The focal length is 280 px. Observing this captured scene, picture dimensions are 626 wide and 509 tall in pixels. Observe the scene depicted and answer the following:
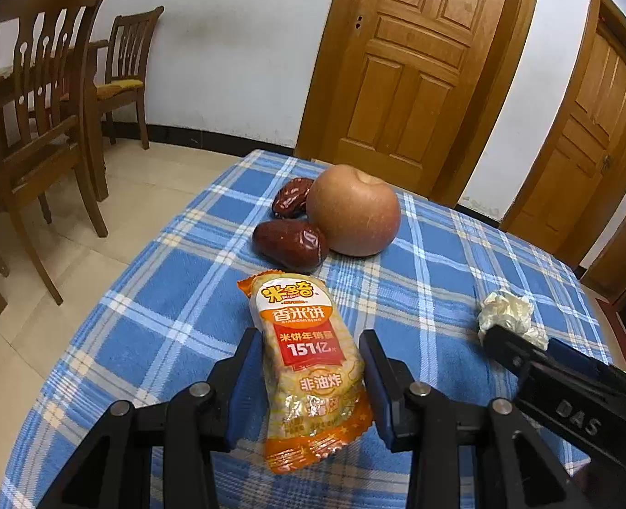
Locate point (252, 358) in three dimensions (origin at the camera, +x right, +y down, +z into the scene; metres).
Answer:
(-0.022, 0.038, 0.097)

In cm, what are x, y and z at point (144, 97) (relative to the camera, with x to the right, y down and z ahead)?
(-104.8, -99.0, 133.2)

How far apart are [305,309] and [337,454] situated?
76 millimetres

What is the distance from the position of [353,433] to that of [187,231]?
0.607ft

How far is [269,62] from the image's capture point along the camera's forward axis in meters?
1.180

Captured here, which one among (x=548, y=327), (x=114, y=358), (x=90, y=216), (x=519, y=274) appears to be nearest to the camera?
(x=114, y=358)

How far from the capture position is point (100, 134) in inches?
35.21

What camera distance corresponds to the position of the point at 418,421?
0.065 m

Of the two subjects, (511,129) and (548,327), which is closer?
(548,327)

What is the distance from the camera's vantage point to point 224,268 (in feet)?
0.616

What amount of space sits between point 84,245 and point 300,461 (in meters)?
1.191

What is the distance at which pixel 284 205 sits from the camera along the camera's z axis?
23.5 centimetres

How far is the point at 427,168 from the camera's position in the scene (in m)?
1.601

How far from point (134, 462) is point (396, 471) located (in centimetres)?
12.3

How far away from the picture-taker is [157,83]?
4.171 feet

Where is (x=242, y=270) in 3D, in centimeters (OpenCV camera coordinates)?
(-4.9, 1.1, 19.0)

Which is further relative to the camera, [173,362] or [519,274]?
[519,274]

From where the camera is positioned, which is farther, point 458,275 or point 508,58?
point 508,58

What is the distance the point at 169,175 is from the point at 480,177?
1.697 metres

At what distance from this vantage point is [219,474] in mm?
93

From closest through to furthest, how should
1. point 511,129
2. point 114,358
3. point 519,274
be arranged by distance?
point 114,358 < point 519,274 < point 511,129

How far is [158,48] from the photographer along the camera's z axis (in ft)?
3.668

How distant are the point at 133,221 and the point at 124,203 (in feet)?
0.526
